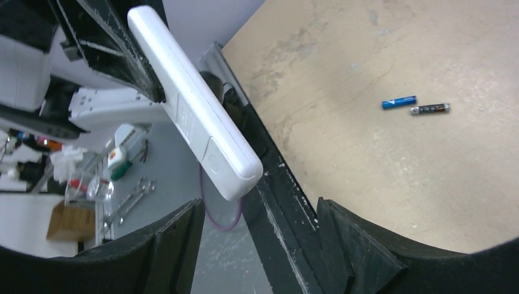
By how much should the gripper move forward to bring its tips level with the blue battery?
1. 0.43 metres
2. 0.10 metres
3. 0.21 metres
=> 3
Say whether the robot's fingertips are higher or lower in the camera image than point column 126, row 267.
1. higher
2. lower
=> 1
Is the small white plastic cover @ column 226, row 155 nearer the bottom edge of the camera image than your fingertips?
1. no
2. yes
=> 1
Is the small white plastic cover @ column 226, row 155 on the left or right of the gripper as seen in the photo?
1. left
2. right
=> 1
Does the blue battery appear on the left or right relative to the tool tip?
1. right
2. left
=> 1
